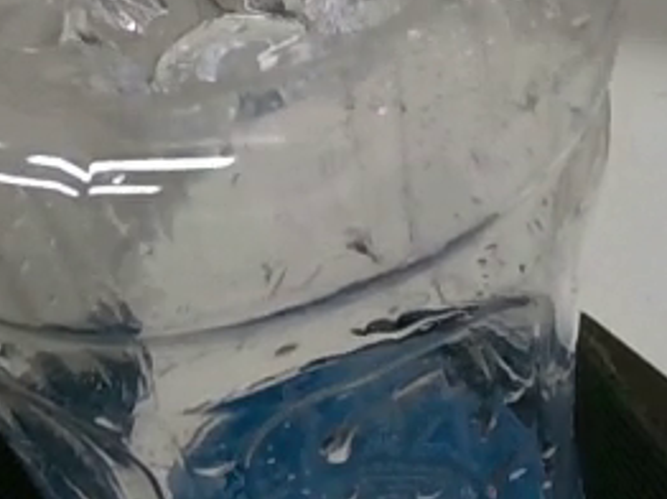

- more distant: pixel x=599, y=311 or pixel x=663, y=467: pixel x=599, y=311
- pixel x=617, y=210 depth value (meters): 0.592
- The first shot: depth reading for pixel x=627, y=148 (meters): 0.602
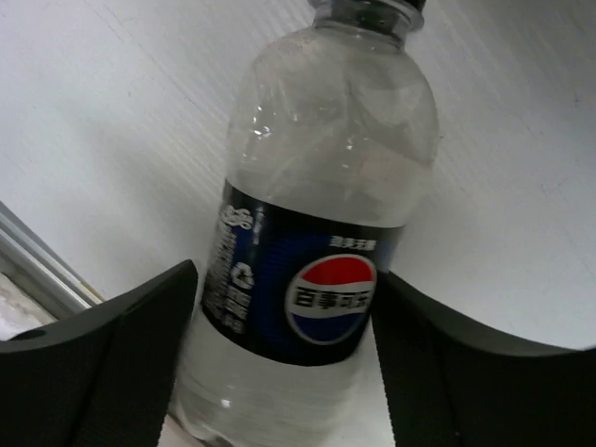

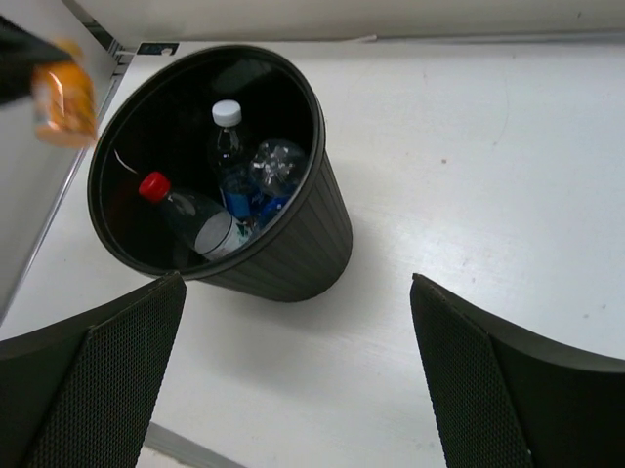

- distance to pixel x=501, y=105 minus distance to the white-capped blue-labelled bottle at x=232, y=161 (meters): 0.101
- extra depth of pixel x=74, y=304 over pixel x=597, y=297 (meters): 0.226
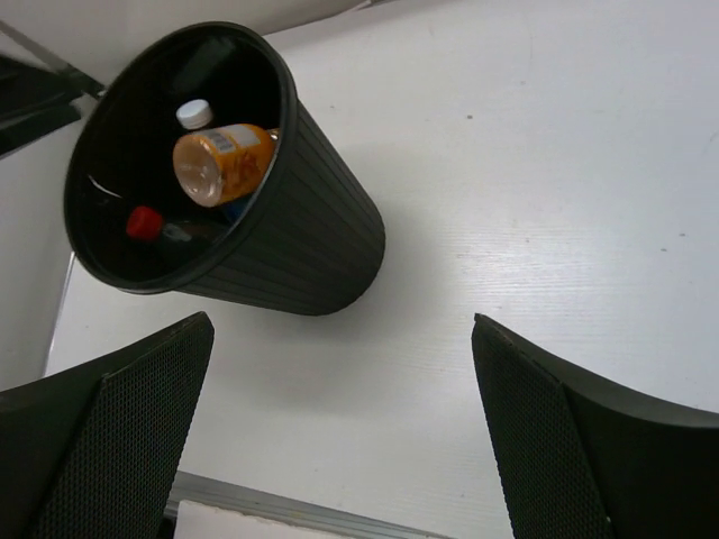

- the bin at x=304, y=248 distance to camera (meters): 0.386
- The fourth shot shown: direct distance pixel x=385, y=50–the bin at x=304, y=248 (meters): 0.401
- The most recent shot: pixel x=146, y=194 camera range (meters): 0.459
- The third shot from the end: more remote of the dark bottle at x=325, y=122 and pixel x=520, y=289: pixel x=520, y=289
